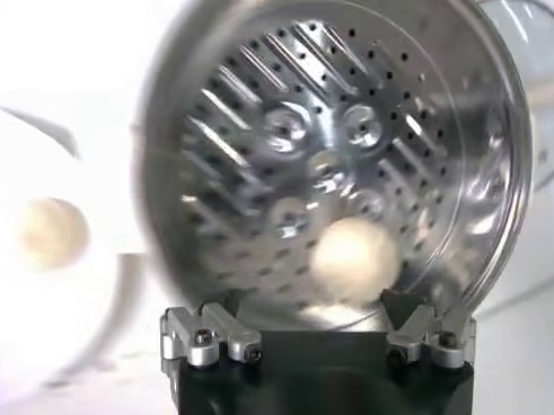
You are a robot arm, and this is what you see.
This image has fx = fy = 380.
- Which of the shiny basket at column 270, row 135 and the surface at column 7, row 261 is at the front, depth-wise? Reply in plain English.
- Between the shiny basket at column 270, row 135 and the surface at column 7, row 261, the lens is nearest to the shiny basket at column 270, row 135.
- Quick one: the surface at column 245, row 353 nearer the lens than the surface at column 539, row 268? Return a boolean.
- true
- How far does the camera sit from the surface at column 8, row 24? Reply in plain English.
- The camera is separated from the surface at column 8, row 24 by 15.9 in.
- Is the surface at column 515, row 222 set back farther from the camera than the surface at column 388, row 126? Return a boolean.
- false
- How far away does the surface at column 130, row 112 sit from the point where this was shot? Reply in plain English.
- The picture puts the surface at column 130, row 112 at a depth of 17.1 in.
